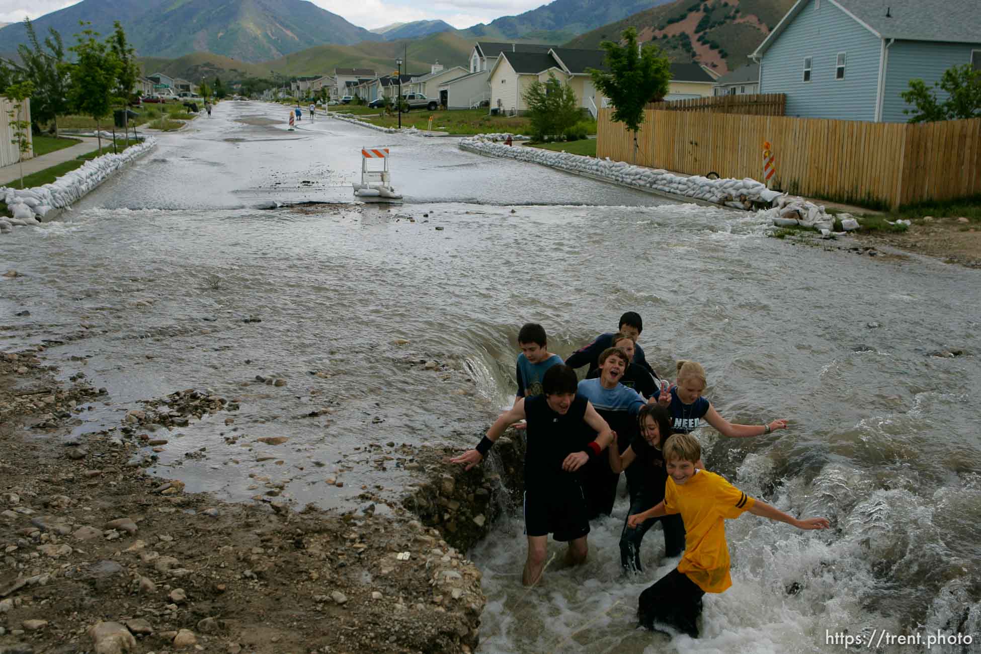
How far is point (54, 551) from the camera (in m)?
4.926
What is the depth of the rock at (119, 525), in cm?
527.7
